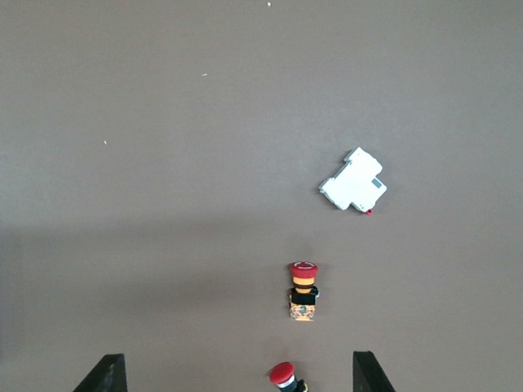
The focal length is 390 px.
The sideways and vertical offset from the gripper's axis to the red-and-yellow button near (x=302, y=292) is 6.7 cm right and 8.5 cm down.
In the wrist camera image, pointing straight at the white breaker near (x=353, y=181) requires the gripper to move up.
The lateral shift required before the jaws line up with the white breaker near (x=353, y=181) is 13.1 cm right.
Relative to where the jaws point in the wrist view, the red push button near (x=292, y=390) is 23.0 cm down.
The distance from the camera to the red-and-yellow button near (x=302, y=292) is 53.4 cm.
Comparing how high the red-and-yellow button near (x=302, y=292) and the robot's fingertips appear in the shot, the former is higher.
